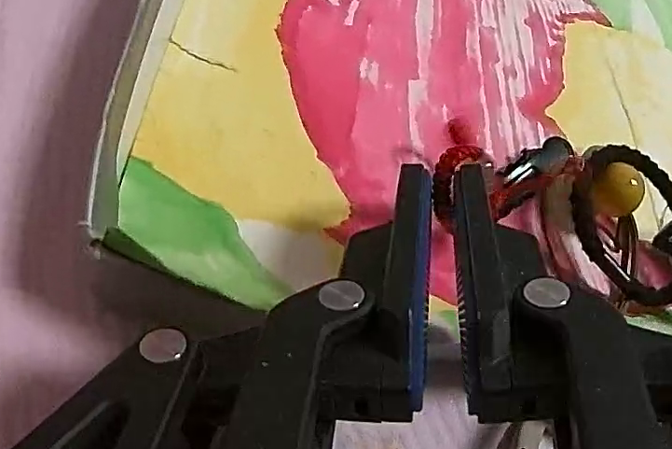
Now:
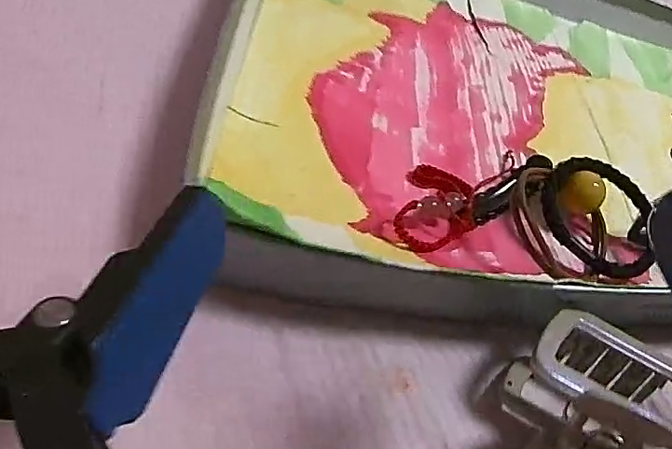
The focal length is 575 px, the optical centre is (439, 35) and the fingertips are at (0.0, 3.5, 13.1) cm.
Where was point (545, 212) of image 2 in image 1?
[574, 213]
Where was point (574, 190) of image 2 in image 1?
[607, 187]
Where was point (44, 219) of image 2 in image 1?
out of view
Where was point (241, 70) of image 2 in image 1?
out of view
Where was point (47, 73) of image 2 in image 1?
out of view
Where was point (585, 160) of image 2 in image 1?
[622, 149]
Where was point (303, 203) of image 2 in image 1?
[263, 198]
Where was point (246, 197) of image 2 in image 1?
[182, 189]
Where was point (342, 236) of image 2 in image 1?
[314, 252]
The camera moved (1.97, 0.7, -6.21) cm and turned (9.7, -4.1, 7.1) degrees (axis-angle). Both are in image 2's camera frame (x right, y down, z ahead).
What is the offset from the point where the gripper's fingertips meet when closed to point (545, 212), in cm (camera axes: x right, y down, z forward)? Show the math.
Same point in image 1: (574, 213)
Lens distortion: small
Without the rotation = (574, 213) rotated by (-9.7, 4.1, -7.1) degrees = (659, 309)
Shift in x = 659 − 545 = 114 px
Pixels from centre = 659 − 439 = 220 px
Depth = (focal length × move right − pixels from centre × move ahead) ÷ shift = (575 × 1.97 − 220 × (-6.21)) ÷ 114 = (1132.75 − (-1366.2)) ÷ 114 = 2498.95 ÷ 114 = 21.9 cm
Right of the camera ≈ 4.3 cm
Down from the camera ≈ 7.1 cm
From the fingertips = (right, down, depth) − fingertips = (4.3, 7.1, 21.9) − (0.0, 3.5, 13.1) = (4.3, 3.6, 8.8) cm
Is that point where the fingertips would close? no
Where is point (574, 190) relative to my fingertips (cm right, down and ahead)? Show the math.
Same point in image 1: (607, 187)
Lens distortion: small
Without the rotation = (607, 187) rotated by (-9.7, 4.1, -7.1) degrees = (690, 275)
Shift in x = 690 − 574 = 116 px
Pixels from centre = 690 − 439 = 251 px
Depth = (focal length × move right − pixels from centre × move ahead) ÷ shift = (575 × 1.97 − 251 × (-6.21)) ÷ 116 = (1132.75 − (-1558.71)) ÷ 116 = 2691.46 ÷ 116 = 23.2 cm
Right of the camera ≈ 5.7 cm
Down from the camera ≈ 6.6 cm
From the fingertips = (right, down, depth) − fingertips = (5.7, 6.6, 23.2) − (0.0, 3.5, 13.1) = (5.7, 3.1, 10.1) cm
Is that point where the fingertips would close? no
